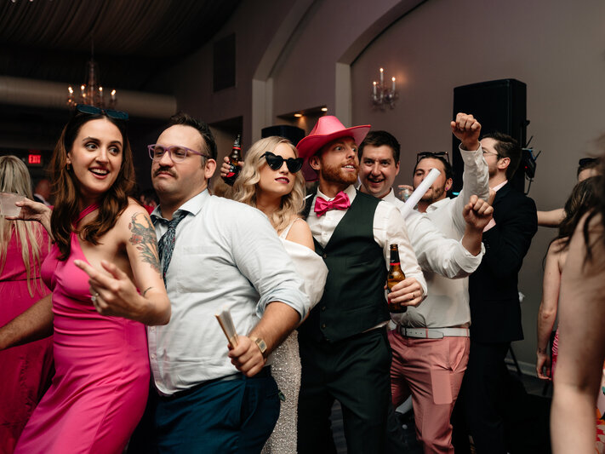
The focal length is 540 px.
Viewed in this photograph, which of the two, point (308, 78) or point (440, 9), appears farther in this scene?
point (308, 78)

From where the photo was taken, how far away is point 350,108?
7852 mm

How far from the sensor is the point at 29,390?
274 centimetres

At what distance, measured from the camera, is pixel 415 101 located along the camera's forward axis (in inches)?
269

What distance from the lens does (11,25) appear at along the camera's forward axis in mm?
9324

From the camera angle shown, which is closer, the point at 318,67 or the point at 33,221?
the point at 33,221

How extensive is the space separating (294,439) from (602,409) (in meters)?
1.12

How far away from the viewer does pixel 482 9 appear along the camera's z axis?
6.03 meters

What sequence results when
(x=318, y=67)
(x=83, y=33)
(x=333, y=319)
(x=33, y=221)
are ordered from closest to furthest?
(x=333, y=319) < (x=33, y=221) < (x=318, y=67) < (x=83, y=33)

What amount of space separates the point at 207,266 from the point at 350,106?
256 inches

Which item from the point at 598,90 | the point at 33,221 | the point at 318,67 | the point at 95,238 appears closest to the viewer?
the point at 95,238

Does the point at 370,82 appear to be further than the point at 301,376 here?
Yes

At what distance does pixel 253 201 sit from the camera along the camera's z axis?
102 inches

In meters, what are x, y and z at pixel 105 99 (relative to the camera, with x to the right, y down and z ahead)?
(-3.99, -2.58, 10.96)

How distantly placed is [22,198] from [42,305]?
616 mm

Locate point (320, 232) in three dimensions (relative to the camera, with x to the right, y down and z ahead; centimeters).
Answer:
(8, 3, 252)

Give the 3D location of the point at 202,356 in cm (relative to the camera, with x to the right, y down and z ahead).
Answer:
(-31, 40, 166)

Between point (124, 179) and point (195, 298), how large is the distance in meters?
0.48

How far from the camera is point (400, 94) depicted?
7.05 m

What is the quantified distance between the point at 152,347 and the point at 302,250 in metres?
0.77

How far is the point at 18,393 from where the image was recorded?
2.70m

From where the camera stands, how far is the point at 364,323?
2.35 meters

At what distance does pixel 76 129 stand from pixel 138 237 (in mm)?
463
